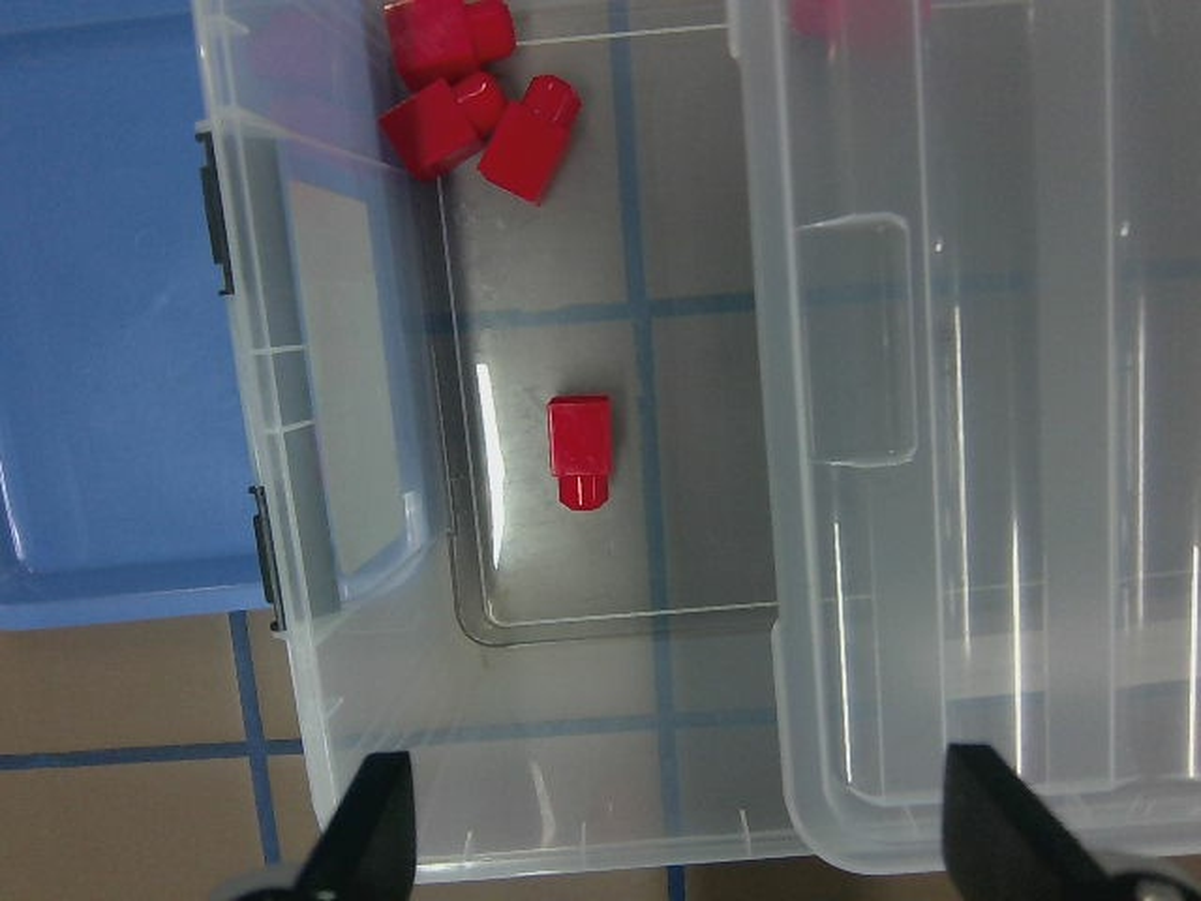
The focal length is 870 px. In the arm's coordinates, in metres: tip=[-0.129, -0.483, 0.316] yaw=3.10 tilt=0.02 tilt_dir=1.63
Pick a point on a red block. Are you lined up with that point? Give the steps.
Red block: pixel (577, 421)
Spot straight below the gripper: (631, 483)
Error right in the image: about -0.027 m
Error up in the image: about 0.038 m
Image right, in the arm's axes = (cos(yaw), sin(yaw)) = (cos(3.10), sin(3.10)) = (-0.999, 0.042)
Image up, in the arm's axes = (-sin(yaw), cos(yaw)) = (-0.042, -0.999)
Move = error right * image right + error up * image up = -0.027 * (-0.999, 0.042) + 0.038 * (-0.042, -0.999) = (0.025, -0.039) m
Goal = tip + move = (-0.129, -0.483) + (0.025, -0.039) = (-0.104, -0.522) m
Distance to move = sqrt(0.025^2 + (-0.039)^2) = 0.046 m
Lined up (within 0.02 m)? 0.046 >= 0.02, so no
